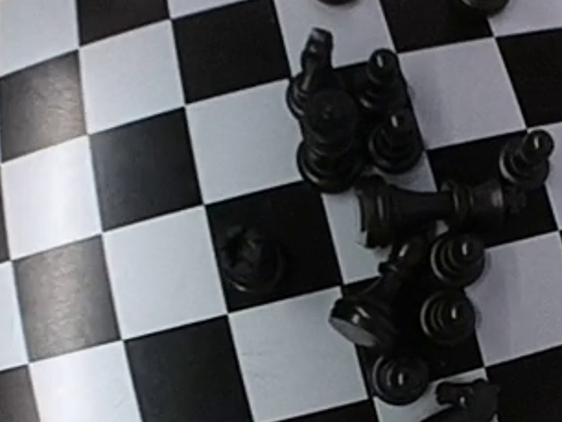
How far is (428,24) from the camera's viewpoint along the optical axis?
18.5cm

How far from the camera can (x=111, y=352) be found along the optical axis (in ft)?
0.56

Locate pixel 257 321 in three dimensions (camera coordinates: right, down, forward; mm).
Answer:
(-7, 30, 169)

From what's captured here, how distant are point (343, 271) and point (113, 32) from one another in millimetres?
107

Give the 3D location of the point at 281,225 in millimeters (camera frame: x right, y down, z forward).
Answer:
(0, 4, 175)

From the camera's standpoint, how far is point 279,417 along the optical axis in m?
0.16

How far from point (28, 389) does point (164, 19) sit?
0.12 metres

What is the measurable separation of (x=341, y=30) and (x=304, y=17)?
12mm

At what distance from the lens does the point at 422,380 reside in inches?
6.15

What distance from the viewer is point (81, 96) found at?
0.626ft

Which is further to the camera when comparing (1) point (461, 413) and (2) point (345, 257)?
(2) point (345, 257)

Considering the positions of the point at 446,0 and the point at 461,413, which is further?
the point at 446,0

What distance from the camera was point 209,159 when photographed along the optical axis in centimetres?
18.1

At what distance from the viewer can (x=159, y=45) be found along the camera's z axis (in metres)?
0.19

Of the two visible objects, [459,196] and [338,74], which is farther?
[338,74]

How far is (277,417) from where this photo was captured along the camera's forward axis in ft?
0.54

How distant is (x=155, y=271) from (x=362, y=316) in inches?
2.43

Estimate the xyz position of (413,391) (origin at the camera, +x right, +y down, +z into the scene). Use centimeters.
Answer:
(3.4, 4.6, 15.5)

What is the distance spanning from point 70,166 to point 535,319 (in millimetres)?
143

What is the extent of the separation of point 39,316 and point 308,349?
81 mm

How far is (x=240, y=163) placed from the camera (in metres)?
0.18
